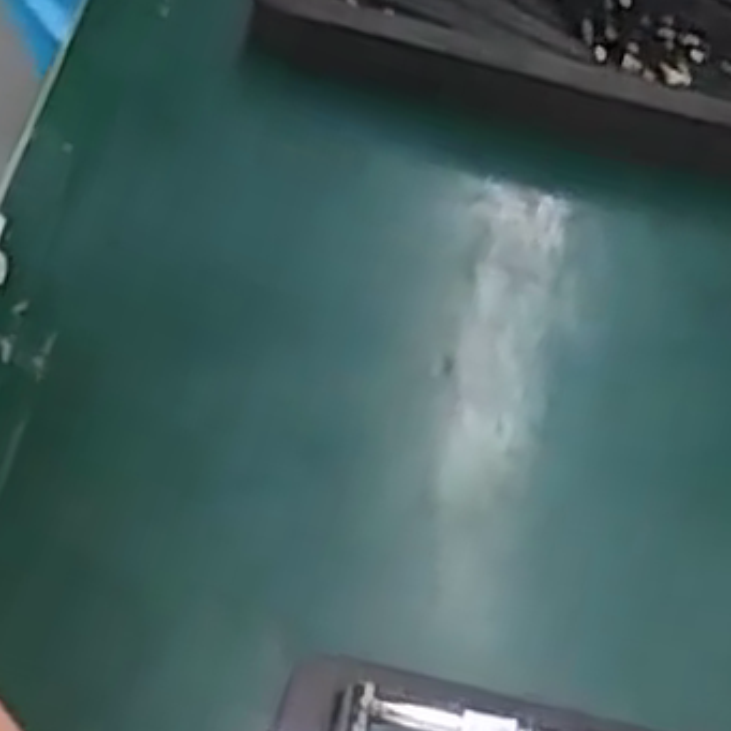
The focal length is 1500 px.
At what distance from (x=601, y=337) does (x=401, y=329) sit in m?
0.049

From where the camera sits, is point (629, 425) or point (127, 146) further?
point (127, 146)

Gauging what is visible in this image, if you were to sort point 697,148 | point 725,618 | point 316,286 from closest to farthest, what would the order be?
point 725,618
point 316,286
point 697,148

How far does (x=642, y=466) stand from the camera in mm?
335

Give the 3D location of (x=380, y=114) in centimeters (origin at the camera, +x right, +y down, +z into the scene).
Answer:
(0.4, -6.8, 40.7)

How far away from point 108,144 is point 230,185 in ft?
0.114

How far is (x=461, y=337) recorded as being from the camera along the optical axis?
0.363 meters

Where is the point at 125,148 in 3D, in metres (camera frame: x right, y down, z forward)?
(-0.060, -0.055, 0.382)

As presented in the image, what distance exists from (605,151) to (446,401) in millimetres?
92

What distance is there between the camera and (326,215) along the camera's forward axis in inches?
14.73

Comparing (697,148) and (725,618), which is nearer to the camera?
(725,618)

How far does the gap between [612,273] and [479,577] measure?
3.78 inches

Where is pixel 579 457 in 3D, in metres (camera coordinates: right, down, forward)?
(0.049, 0.021, 0.338)

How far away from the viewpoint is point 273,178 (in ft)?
1.247

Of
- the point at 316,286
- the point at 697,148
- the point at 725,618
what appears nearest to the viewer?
the point at 725,618

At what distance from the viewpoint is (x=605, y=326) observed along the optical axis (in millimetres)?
364

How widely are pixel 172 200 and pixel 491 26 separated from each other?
0.356 feet

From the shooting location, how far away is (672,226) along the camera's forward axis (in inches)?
15.54

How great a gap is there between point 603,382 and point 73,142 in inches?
5.82

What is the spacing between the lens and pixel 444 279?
1.212 feet

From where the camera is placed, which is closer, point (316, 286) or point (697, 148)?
point (316, 286)

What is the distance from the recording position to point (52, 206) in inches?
14.47

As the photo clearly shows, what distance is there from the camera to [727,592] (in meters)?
0.319
